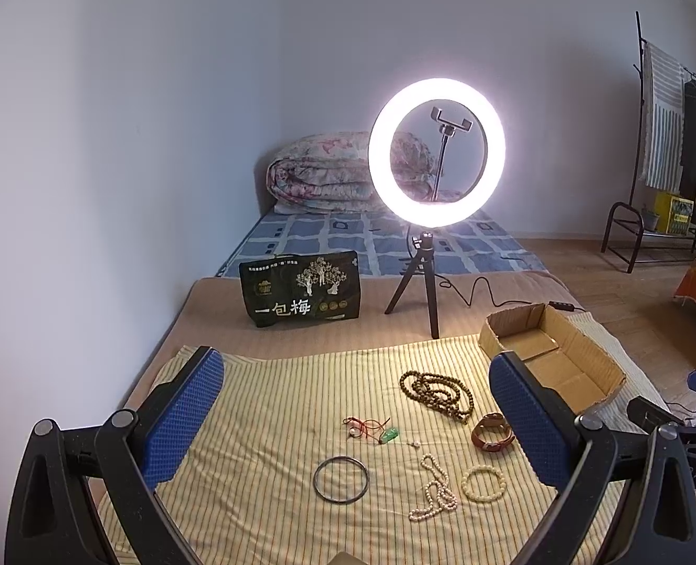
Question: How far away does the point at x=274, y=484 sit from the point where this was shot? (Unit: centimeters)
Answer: 35.0 cm.

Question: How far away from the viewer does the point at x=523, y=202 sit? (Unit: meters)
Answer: 1.821 m.

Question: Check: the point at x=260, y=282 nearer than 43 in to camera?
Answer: Yep.

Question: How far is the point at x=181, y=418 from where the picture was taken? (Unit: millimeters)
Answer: 81 mm.

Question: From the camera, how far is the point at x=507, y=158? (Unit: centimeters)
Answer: 168.6 cm.

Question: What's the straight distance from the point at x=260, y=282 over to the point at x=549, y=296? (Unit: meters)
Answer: 0.698 m.

